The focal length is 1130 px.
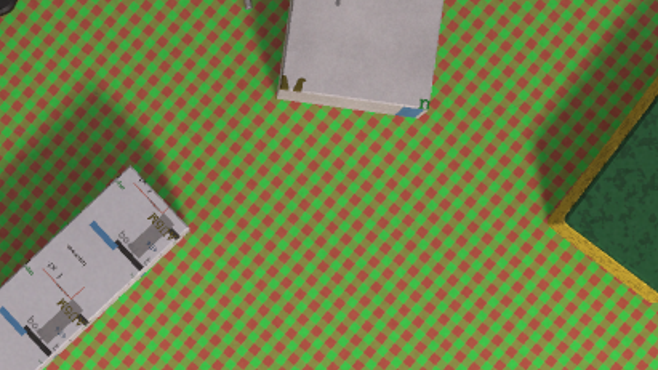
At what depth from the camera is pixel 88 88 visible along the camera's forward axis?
57.4cm

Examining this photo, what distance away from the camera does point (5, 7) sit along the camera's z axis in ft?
1.85

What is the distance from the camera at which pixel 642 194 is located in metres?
0.56

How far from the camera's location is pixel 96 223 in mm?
532

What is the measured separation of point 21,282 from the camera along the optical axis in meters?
0.53

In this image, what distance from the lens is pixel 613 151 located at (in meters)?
0.57
